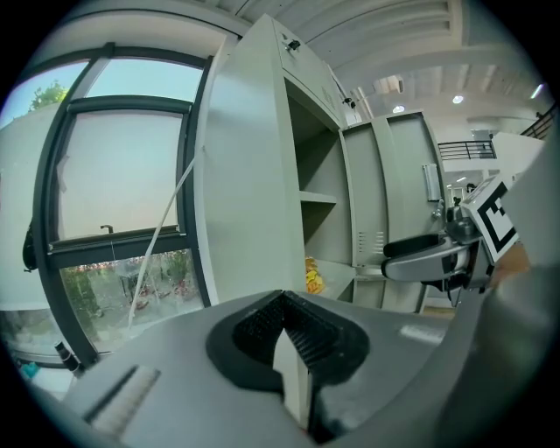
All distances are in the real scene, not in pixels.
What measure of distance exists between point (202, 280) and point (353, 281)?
2.394 ft

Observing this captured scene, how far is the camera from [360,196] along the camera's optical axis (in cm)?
32.8

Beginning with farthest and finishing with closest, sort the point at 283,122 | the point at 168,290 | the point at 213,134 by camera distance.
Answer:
1. the point at 168,290
2. the point at 213,134
3. the point at 283,122

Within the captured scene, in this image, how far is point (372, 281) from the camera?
325 mm

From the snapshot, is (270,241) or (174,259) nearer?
(270,241)

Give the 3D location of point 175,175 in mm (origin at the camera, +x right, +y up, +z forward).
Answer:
(-593, 284, 603)

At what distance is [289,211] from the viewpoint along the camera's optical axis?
0.15m

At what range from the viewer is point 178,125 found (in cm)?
57.8

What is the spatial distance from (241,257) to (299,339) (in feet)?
0.65

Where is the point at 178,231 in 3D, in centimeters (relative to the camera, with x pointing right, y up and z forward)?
(-53.5, -3.1, 58.8)

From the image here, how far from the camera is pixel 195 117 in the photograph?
1.922ft

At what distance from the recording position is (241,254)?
9.87 inches

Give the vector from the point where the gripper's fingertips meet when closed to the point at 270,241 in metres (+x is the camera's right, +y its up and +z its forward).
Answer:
(-0.021, 0.031, 0.067)

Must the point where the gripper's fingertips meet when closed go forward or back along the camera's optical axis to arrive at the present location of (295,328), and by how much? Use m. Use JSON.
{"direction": "back", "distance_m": 0.022}

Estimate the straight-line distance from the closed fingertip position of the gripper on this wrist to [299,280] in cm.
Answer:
5.8

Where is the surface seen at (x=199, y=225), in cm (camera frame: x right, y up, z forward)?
(-39.0, 0.1, 58.0)

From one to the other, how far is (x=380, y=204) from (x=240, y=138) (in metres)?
0.36

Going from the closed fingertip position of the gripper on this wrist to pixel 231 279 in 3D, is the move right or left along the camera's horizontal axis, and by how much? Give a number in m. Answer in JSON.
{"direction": "left", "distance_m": 0.134}

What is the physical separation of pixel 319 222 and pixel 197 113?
3.138ft

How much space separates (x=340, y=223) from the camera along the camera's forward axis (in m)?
0.38

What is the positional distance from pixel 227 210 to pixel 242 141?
148 mm

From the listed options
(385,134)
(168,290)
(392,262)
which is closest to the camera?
(392,262)

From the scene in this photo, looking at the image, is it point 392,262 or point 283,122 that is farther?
point 283,122

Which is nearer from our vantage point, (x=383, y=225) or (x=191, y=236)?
(x=383, y=225)

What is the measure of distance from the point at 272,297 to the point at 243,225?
15.9 cm

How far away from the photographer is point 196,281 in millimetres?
690

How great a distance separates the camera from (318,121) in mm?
304
